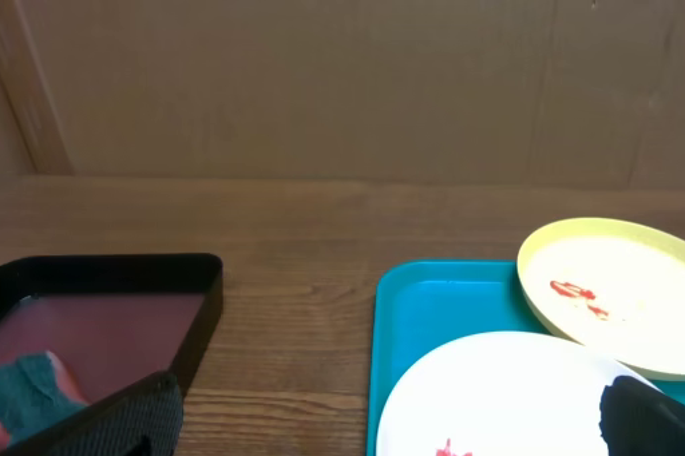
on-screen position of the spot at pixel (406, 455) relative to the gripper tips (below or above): below
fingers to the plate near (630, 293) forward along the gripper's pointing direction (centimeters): 24.9
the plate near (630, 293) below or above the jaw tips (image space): above
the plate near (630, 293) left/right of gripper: right
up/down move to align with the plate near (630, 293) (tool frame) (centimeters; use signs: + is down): 13.4
